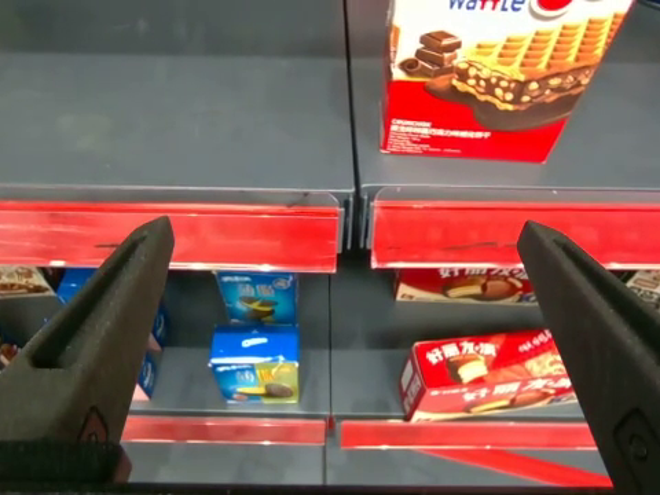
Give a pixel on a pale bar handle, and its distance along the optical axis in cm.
Pale bar handle not found
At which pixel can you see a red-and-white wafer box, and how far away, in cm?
505,69, 21.7 centimeters
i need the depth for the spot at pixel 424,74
22.2 centimeters
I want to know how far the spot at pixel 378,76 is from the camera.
31.4 centimeters
